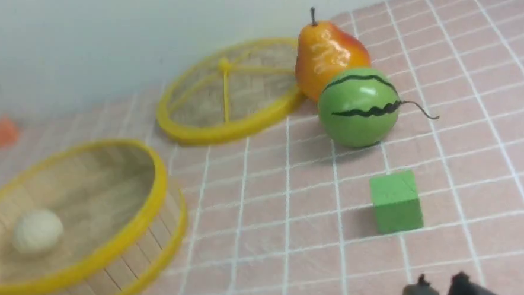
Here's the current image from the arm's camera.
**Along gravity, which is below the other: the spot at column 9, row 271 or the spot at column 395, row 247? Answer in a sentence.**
Of the spot at column 9, row 271 and the spot at column 395, row 247, the spot at column 395, row 247 is lower.

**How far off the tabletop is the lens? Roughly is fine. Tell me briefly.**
The lens's height over the tabletop is 0.35 m.

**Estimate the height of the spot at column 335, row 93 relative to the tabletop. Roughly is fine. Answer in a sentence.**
The spot at column 335, row 93 is 0.07 m above the tabletop.

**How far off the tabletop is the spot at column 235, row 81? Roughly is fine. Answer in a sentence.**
The spot at column 235, row 81 is 0.03 m above the tabletop.

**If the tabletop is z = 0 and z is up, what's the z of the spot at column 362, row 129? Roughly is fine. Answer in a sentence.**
The spot at column 362, row 129 is 0.04 m above the tabletop.

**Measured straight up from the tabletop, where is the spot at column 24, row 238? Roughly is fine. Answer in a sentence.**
Measured up from the tabletop, the spot at column 24, row 238 is at 0.06 m.

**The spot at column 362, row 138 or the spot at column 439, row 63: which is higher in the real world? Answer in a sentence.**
The one that's higher is the spot at column 362, row 138.

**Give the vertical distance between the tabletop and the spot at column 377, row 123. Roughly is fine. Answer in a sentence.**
The spot at column 377, row 123 is 0.04 m above the tabletop.

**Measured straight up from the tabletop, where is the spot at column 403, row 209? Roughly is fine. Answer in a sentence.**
Measured up from the tabletop, the spot at column 403, row 209 is at 0.02 m.

